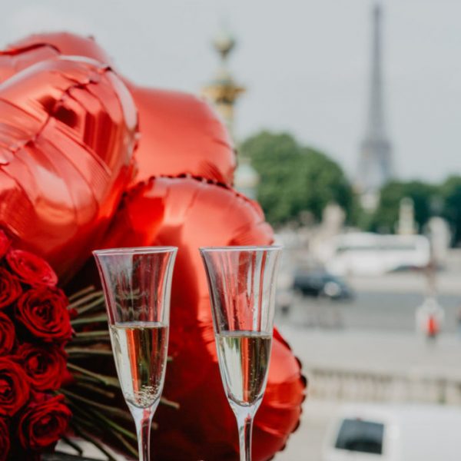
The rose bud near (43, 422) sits 4.0 feet from the camera.
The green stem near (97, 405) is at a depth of 4.1 feet.
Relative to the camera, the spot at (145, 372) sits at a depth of 3.9 feet.
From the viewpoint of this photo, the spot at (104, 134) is 4.1 feet away.
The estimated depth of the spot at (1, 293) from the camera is 4.0 feet.
